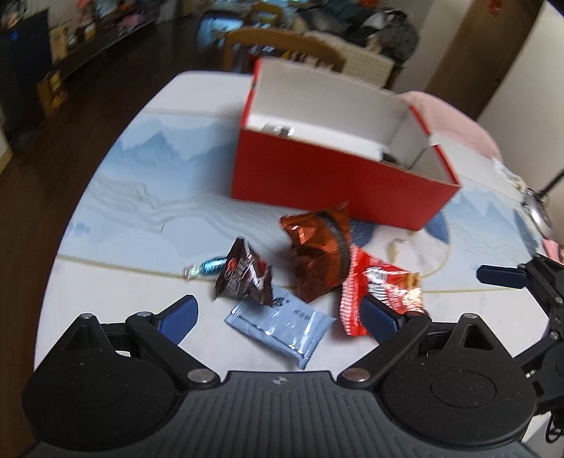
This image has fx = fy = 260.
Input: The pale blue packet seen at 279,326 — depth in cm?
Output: 23.0
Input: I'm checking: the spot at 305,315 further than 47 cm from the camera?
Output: no
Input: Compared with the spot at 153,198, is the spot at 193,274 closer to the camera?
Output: yes
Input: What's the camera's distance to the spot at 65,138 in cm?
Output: 124.3
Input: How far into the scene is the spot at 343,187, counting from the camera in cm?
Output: 28.8
